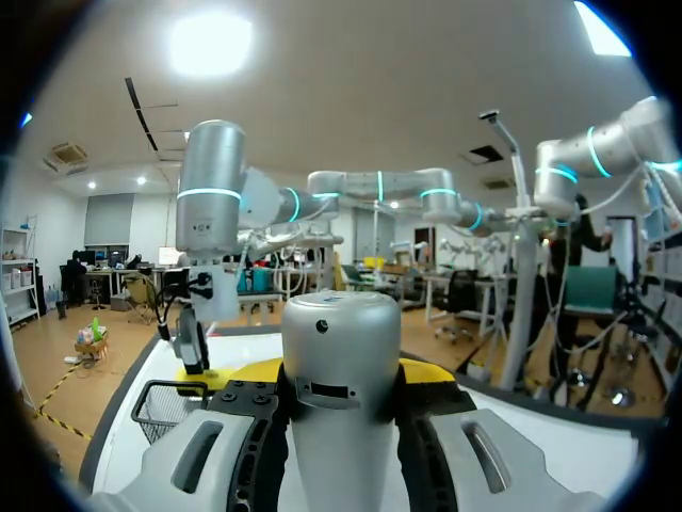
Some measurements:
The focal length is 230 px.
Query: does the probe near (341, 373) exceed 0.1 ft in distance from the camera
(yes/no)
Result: Yes.
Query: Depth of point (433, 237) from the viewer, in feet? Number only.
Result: 16.9
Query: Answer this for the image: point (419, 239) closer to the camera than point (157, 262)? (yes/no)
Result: No.
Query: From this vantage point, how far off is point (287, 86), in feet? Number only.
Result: 5.4
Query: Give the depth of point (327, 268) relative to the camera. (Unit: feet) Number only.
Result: 7.9
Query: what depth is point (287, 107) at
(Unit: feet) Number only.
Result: 6.5
